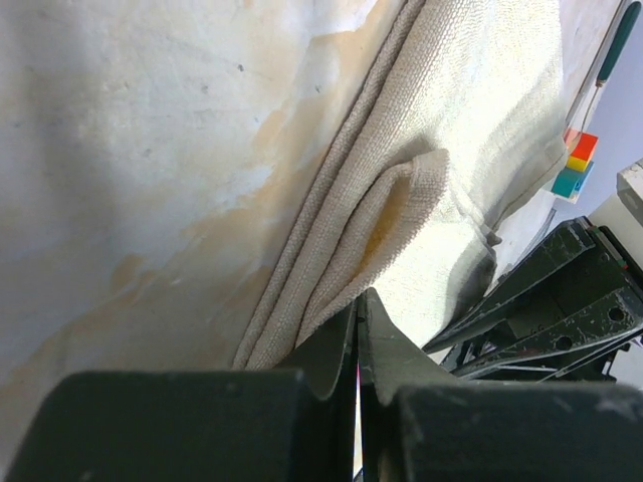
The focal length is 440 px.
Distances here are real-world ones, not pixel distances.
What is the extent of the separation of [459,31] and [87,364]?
12.2cm

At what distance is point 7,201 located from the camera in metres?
0.058

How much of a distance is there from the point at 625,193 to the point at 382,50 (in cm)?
17.3

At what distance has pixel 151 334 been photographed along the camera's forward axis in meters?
0.089

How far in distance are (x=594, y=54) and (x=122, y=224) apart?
0.453 meters

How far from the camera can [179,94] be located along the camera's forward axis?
0.070 m

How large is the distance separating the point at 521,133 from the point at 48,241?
0.721 ft

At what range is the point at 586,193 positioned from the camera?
2.307 feet

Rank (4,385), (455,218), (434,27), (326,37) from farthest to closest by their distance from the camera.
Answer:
(455,218)
(434,27)
(326,37)
(4,385)

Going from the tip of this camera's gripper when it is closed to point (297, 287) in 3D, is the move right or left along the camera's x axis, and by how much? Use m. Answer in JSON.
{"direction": "left", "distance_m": 0.019}

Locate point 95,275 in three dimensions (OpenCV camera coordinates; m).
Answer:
(-0.036, 0.006, 0.073)

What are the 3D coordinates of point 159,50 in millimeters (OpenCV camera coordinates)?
(-23, -28, 65)

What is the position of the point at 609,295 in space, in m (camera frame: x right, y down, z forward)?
(0.156, 0.030, 0.221)

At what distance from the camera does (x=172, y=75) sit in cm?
6.8

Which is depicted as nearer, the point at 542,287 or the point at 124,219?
the point at 124,219

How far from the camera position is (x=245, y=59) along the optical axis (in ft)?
0.253

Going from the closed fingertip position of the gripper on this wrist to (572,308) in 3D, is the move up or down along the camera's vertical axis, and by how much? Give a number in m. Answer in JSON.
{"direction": "down", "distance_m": 0.022}

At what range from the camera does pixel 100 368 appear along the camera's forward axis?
83mm

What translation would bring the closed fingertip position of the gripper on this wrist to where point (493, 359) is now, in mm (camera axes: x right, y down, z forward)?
(94, 54, 111)

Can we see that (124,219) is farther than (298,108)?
No

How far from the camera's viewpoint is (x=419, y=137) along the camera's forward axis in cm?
13.5

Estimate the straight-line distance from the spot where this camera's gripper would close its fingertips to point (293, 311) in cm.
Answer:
3.3

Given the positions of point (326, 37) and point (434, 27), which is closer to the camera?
point (326, 37)

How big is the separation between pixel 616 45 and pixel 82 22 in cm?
54.0

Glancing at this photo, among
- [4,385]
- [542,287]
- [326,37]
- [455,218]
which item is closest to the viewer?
[4,385]

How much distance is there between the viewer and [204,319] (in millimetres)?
100
